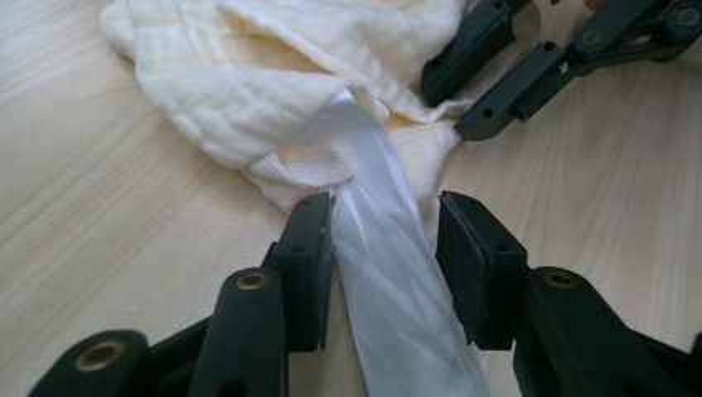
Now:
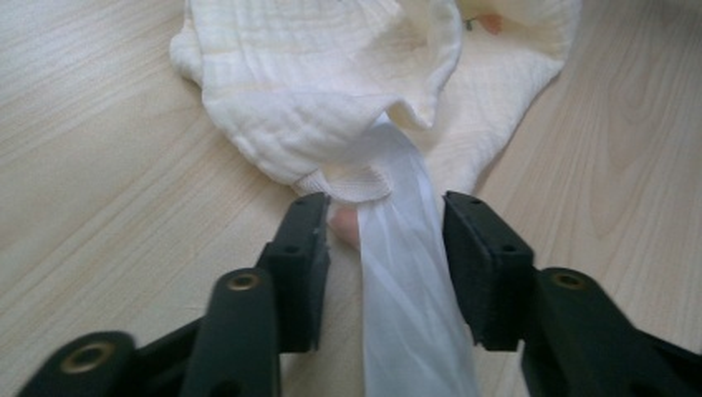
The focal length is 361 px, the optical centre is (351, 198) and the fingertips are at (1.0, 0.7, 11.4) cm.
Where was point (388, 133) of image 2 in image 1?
[349, 110]
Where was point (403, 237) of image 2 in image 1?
[377, 221]
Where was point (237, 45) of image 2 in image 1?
[177, 17]
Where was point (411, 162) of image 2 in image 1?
[376, 141]
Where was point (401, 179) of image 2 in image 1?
[366, 159]
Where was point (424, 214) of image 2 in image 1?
[398, 195]
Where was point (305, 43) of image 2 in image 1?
[257, 15]
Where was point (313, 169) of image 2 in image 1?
[267, 151]
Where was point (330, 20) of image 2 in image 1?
out of view
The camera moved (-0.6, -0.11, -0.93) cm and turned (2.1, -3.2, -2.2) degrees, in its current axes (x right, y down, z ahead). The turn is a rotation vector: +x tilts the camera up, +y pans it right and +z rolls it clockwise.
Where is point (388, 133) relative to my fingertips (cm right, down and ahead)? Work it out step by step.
In image 1: (349, 110)
Lens distortion: small
Without the rotation = (349, 110) rotated by (-2.1, 3.2, 2.2) degrees = (372, 124)
Parallax in x = 372 - 388 = -16 px
Pixels from centre = 372 - 351 = 21 px
Depth = (focal length * move right - pixels from centre * move ahead) / parallax = (361 * (-0.6) - 21 * (-0.93)) / (-16) = (-216.6 - (-19.53)) / (-16) = -197.07 / (-16) = 12.3 cm
Right of the camera = (x - centre x) * depth / focal length = (388 - 351) * 12.3 / 361 = 1.3 cm
Down from the camera = (y - centre y) * depth / focal length = (133 - 198) * 12.3 / 361 = -2.2 cm
From the fingertips = (right, down, depth) - fingertips = (1.3, -2.2, 12.3) - (1.0, 0.7, 11.4) = (0.3, -2.9, 0.9) cm
If I closed now, would that point be between the fingertips? no
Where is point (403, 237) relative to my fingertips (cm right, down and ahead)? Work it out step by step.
In image 1: (377, 221)
Lens distortion: small
Without the rotation = (377, 221) rotated by (-2.1, 3.2, 2.2) degrees = (396, 236)
Parallax in x = 396 - 403 = -7 px, too small to triangulate
Depth: about 10.1 cm
Right of the camera = (x - centre x) * depth / focal length = (403 - 351) * 10.1 / 361 = 1.5 cm
Down from the camera = (y - centre y) * depth / focal length = (237 - 198) * 10.1 / 361 = 1.1 cm
From the fingertips = (right, down, depth) - fingertips = (1.5, 1.1, 10.1) - (1.0, 0.7, 11.4) = (0.5, 0.4, -1.3) cm
If I closed now, would that point be between the fingertips? yes
